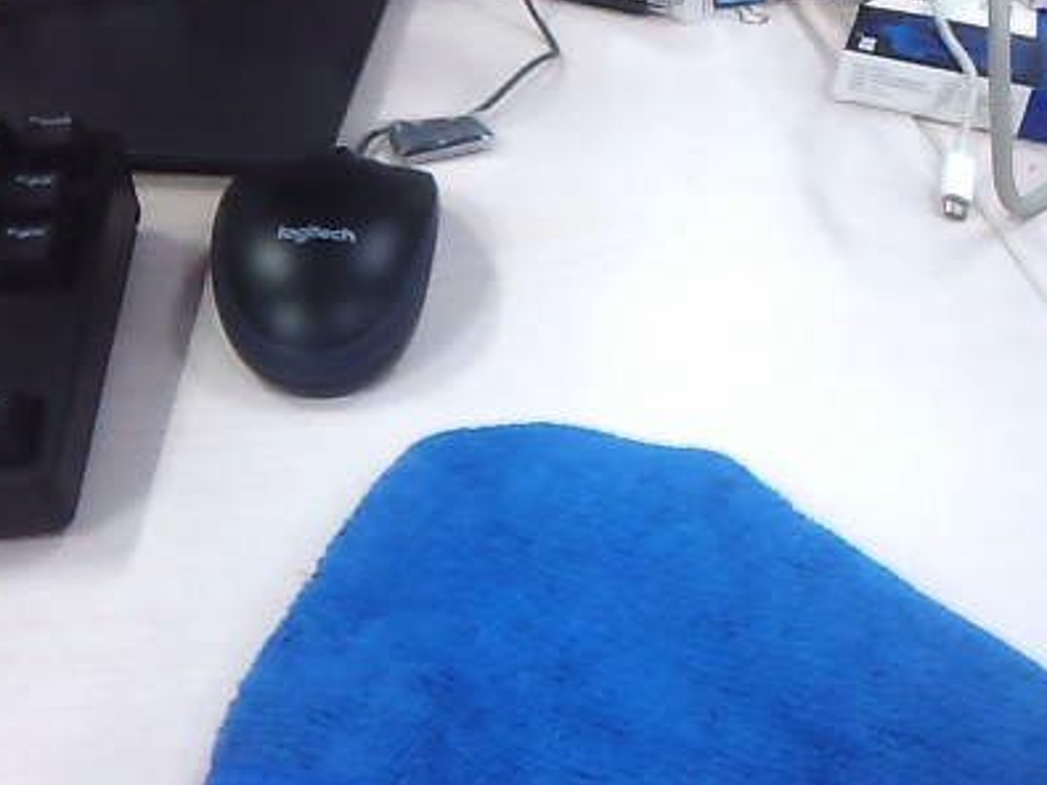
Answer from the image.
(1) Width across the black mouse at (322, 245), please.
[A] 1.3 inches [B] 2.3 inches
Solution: B
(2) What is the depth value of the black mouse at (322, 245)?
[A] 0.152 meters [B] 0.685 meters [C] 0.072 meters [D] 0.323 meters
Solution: D
